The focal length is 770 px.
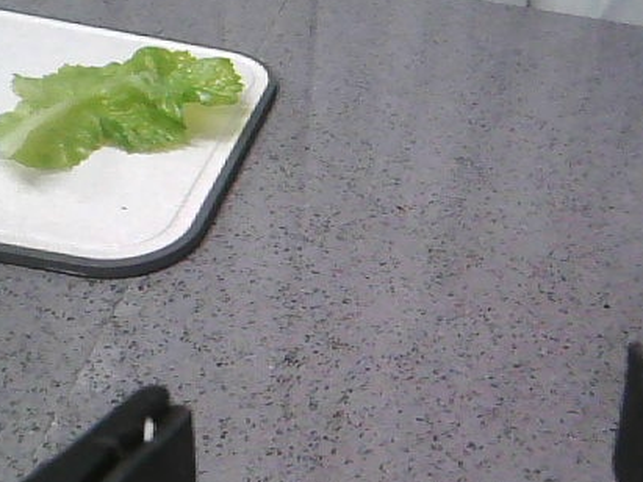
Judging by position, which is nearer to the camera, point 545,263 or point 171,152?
point 545,263

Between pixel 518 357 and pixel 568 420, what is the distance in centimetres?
3.8

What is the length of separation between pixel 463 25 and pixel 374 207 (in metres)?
0.29

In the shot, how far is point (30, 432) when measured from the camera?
0.31m

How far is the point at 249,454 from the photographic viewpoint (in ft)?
1.00

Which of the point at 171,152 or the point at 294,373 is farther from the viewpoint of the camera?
the point at 171,152

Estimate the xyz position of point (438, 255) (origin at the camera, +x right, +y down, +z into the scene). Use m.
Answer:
(0.063, 0.008, 0.409)

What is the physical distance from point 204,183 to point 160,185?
0.02m

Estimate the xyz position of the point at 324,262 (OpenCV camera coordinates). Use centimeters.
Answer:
(0.2, 1.1, 39.7)

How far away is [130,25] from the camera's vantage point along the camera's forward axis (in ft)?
1.95

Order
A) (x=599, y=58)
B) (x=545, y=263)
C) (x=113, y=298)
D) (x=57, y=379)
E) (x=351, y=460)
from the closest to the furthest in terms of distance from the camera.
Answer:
(x=351, y=460), (x=57, y=379), (x=113, y=298), (x=545, y=263), (x=599, y=58)

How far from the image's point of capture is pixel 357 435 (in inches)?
12.42

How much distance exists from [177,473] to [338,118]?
421 mm

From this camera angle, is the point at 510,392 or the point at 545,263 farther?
the point at 545,263

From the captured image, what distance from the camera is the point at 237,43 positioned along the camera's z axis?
58.9cm

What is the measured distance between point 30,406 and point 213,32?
363mm

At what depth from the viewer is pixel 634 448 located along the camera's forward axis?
4.13 inches

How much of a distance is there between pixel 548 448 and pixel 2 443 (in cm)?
21.3

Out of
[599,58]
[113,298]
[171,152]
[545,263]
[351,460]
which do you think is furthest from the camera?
[599,58]

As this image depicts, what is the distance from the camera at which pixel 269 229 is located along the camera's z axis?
41.6cm

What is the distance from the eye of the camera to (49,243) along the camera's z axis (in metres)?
0.38

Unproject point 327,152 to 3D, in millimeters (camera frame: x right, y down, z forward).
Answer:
(4, -55, 480)

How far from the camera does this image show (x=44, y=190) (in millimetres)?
419
